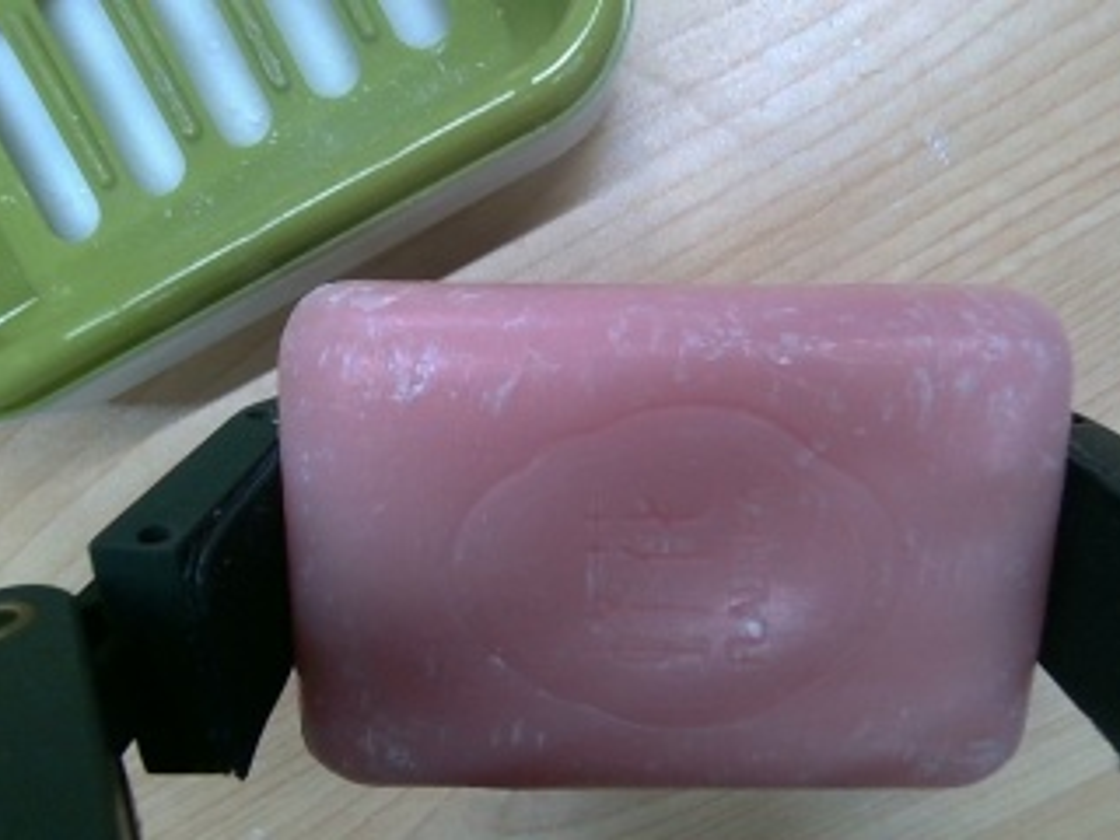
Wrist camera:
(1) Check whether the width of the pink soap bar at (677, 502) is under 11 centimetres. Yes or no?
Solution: Yes
